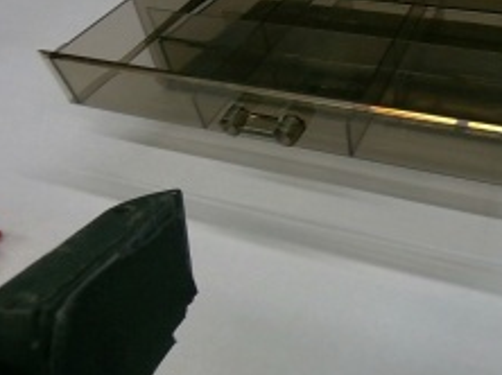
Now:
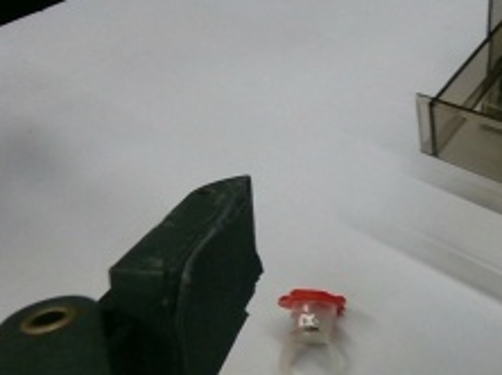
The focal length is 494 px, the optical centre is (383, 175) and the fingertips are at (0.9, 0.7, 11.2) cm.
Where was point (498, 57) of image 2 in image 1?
[156, 26]
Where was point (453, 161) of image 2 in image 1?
[105, 107]
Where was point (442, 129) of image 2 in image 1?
[77, 79]
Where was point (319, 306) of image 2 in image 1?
out of view
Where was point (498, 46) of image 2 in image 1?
[142, 14]
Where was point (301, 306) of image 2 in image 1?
out of view
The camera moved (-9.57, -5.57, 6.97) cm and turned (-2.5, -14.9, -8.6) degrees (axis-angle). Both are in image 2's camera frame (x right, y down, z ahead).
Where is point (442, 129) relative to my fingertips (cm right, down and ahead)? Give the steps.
In image 1: (77, 79)
Lens distortion: small
Without the rotation = (77, 79) rotated by (2.5, 14.9, 8.6) degrees = (247, 37)
Parallax in x = 247 - 442 = -195 px
Pixels from centre = 247 - 383 = -136 px
Depth = (focal length * move right - pixels from centre * move ahead) / parallax = (494 * (-9.57) - (-136) * 6.97) / (-195) = (-4727.58 - (-947.92)) / (-195) = -3779.66 / (-195) = 19.4 cm
Right of the camera = (x - centre x) * depth / focal length = (442 - 383) * 19.4 / 494 = 2.3 cm
Down from the camera = (y - centre y) * depth / focal length = (129 - 175) * 19.4 / 494 = -1.8 cm
From the fingertips = (right, down, depth) - fingertips = (2.3, -1.8, 19.4) - (0.9, 0.7, 11.2) = (1.4, -2.5, 8.2) cm
Between the fingers? no
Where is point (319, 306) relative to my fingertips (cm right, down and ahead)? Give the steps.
In image 1: out of view, so can't triangulate
Estimated depth: about 17.4 cm
Right of the camera = (x - centre x) * depth / focal length = (319 - 383) * 17.4 / 494 = -2.3 cm
Down from the camera = (y - centre y) * depth / focal length = (306 - 175) * 17.4 / 494 = 4.6 cm
From the fingertips = (right, down, depth) - fingertips = (-2.3, 4.6, 17.4) - (0.9, 0.7, 11.2) = (-3.2, 3.9, 6.2) cm
Between the fingers? no
